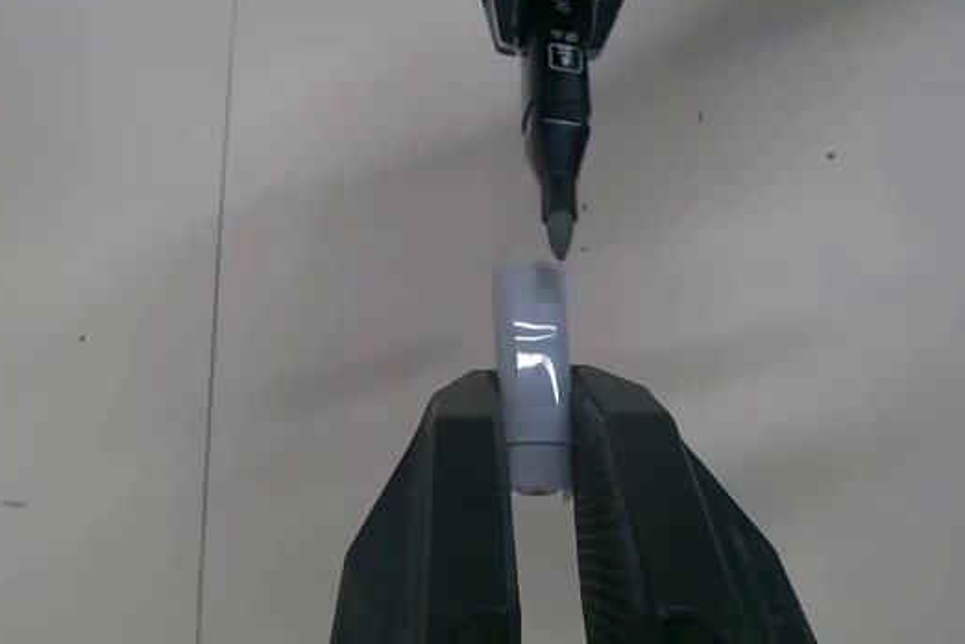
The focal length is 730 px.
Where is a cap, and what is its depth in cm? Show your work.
Pixel: (537, 359)
Endpoints: (526, 264), (541, 494)
Apparent size = sqrt((541 - 526)^2 + (494 - 264)^2) = 230 px
Physical size: about 3.1 cm
Depth = focal length * physical size / apparent size = 730 * 3.1 / 230 = 9.8 cm
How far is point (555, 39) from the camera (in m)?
0.107
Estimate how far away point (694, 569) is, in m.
0.063
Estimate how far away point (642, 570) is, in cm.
6.3
